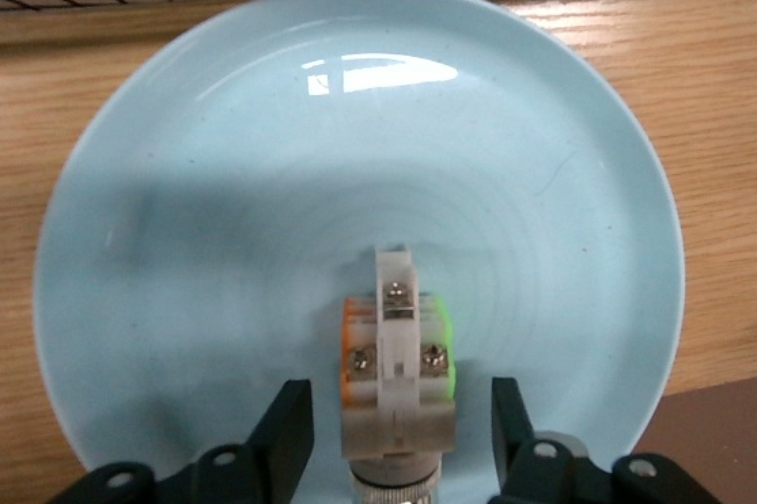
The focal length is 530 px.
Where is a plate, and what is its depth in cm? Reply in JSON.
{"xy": [363, 147], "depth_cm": 16.1}
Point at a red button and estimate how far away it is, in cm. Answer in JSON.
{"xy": [397, 351], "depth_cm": 13.9}
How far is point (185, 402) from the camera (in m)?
0.163
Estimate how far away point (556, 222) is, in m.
0.174
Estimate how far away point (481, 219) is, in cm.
17.1
